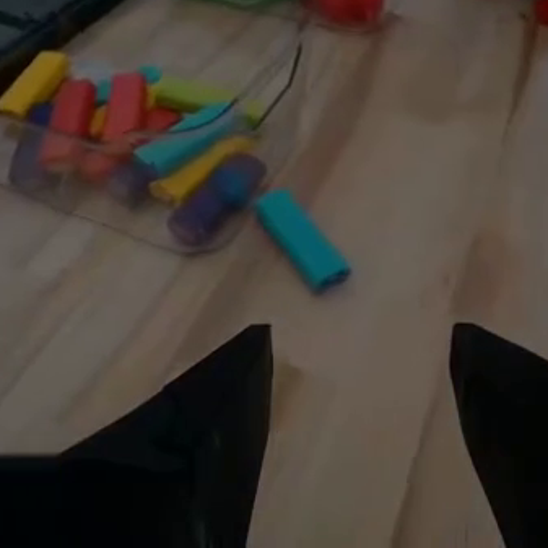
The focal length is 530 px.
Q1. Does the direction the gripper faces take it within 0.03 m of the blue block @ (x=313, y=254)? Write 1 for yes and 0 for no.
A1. 0

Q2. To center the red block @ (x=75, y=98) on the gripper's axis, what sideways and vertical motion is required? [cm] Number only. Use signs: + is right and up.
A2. (-18.2, 3.7)

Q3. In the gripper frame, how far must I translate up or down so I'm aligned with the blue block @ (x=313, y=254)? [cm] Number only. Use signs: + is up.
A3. -5.0

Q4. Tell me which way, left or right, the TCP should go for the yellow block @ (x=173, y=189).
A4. left

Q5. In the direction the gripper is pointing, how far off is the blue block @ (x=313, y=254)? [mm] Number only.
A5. 205

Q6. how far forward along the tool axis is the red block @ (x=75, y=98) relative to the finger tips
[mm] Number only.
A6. 288

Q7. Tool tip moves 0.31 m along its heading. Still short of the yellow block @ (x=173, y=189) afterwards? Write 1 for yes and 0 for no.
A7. 0

